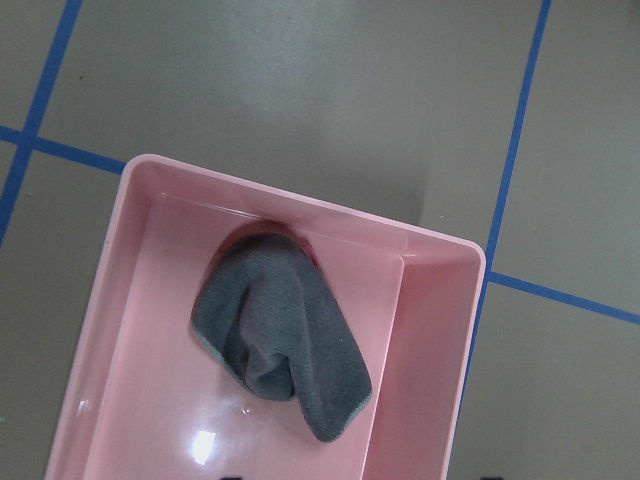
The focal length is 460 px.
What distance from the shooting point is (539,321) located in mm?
467

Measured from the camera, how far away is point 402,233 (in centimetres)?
32.9

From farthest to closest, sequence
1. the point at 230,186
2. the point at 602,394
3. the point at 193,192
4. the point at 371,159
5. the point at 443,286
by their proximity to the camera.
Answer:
the point at 602,394
the point at 371,159
the point at 443,286
the point at 193,192
the point at 230,186

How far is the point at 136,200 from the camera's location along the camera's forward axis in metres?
0.30

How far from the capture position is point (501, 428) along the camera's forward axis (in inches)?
17.78

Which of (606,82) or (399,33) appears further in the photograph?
(606,82)

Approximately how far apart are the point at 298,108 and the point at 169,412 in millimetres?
270

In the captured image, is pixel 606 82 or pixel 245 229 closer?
pixel 245 229

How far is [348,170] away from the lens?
1.348 feet

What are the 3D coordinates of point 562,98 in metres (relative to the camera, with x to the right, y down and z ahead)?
(0.252, -0.146, 0.482)

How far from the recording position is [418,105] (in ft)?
1.42

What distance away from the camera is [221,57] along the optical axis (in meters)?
0.38

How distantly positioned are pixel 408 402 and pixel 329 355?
2.92 inches

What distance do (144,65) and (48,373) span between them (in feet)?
0.80

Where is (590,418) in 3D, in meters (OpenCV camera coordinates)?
(0.282, 0.189, 0.483)

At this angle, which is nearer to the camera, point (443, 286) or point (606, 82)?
point (443, 286)

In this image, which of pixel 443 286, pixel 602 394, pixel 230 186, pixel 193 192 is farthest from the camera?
pixel 602 394

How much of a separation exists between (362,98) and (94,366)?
0.30 m

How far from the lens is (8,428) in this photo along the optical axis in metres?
0.33

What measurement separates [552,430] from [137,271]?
0.43 meters

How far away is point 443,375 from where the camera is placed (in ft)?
1.11

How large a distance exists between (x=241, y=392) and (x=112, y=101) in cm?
25.1

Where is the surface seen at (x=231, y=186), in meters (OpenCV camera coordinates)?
(-0.057, -0.033, 0.294)
